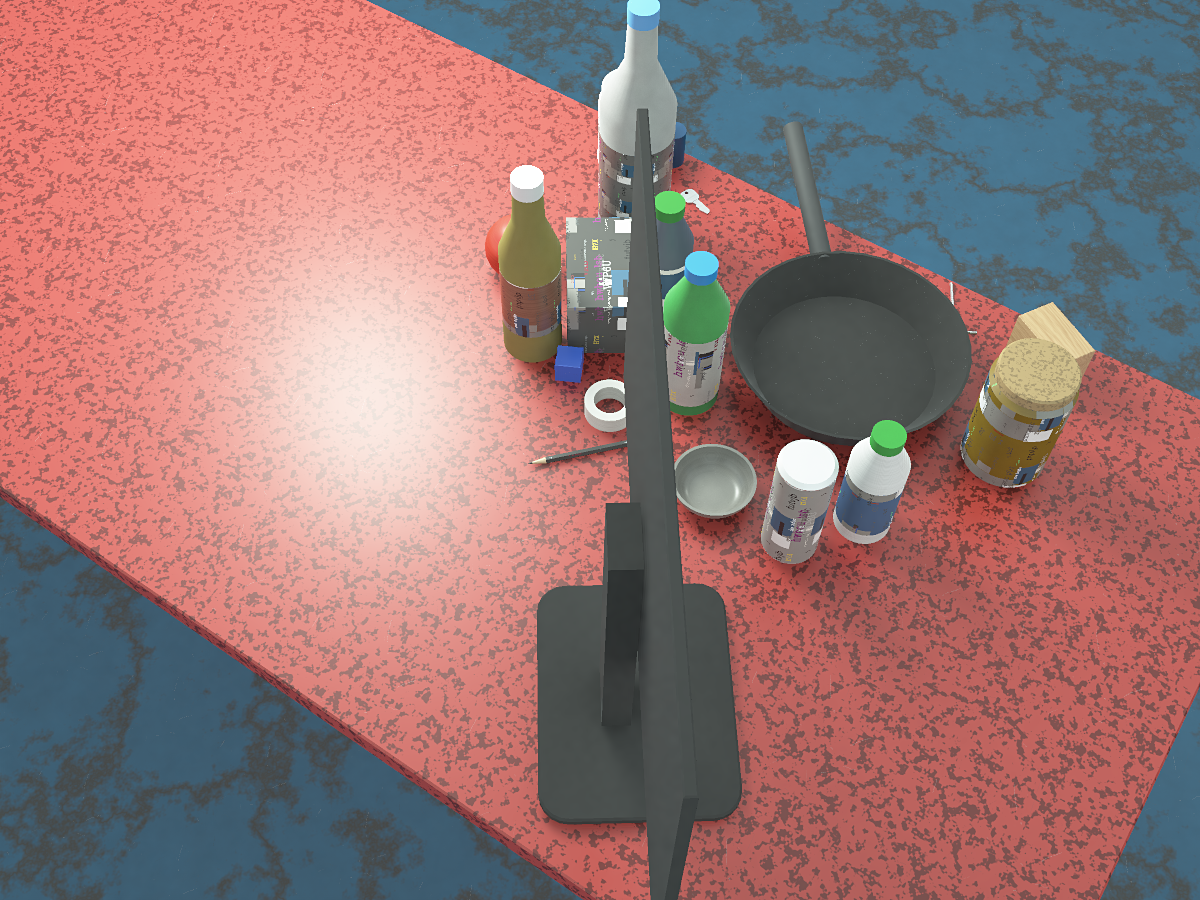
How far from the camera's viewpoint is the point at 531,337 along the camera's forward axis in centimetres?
138.6

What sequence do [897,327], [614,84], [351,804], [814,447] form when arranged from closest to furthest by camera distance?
1. [814,447]
2. [614,84]
3. [897,327]
4. [351,804]

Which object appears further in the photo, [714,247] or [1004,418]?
[714,247]

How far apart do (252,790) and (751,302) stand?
1075 mm

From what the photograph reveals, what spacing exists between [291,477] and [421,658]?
23.5 cm

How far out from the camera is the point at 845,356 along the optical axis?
4.675ft

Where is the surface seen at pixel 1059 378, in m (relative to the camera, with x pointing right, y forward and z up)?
(0.410, 1.243, 0.064)

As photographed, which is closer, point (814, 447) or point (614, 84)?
point (814, 447)

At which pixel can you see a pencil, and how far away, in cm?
[581, 452], 134.9 cm

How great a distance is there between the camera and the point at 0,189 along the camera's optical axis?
1.544m

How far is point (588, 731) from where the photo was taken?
1184 mm

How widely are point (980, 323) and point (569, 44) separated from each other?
168.4cm

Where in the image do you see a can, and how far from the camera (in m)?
[799, 500], 1.197 m

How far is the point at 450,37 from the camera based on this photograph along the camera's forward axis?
291.7cm

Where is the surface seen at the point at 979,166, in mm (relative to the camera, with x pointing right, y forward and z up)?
(744, 2727, 556)

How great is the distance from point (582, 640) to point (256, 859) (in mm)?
932

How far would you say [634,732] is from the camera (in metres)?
1.184

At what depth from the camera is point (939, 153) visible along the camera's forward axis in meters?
2.746

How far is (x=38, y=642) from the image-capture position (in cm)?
211.7
